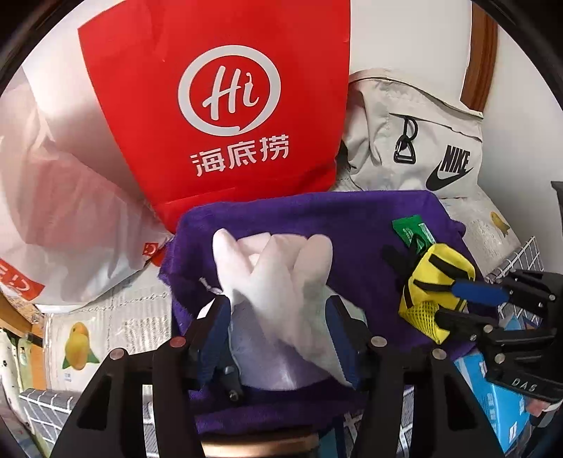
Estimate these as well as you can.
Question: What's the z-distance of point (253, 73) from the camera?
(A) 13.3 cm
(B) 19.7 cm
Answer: (A) 13.3 cm

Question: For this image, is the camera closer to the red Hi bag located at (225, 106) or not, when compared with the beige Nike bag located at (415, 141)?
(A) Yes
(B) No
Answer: (A) Yes

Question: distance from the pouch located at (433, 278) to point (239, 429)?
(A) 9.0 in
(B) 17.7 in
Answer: (A) 9.0 in

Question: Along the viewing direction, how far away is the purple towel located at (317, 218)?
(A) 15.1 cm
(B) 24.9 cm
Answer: (B) 24.9 cm

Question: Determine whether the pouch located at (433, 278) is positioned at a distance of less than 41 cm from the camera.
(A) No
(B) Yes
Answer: (B) Yes

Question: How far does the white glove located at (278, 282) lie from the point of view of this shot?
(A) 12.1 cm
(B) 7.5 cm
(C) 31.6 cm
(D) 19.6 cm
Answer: (A) 12.1 cm

